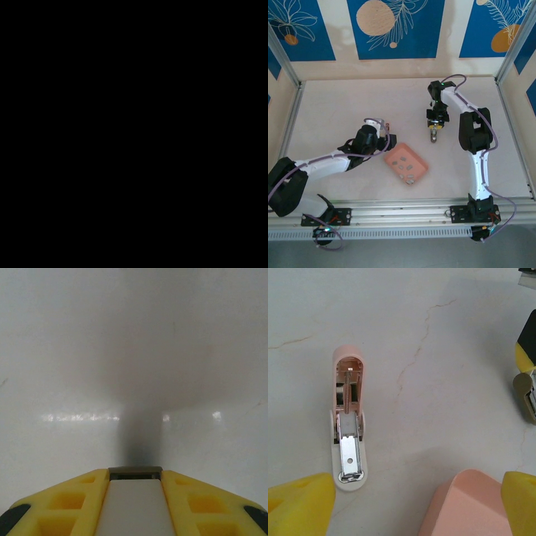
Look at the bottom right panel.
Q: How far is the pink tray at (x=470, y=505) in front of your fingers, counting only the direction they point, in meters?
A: 0.07 m.
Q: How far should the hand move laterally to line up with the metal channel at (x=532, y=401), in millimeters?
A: Right 140 mm.
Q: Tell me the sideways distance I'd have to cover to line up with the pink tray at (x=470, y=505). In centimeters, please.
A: Right 5 cm.
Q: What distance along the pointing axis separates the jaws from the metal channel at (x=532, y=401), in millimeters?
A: 170 mm.
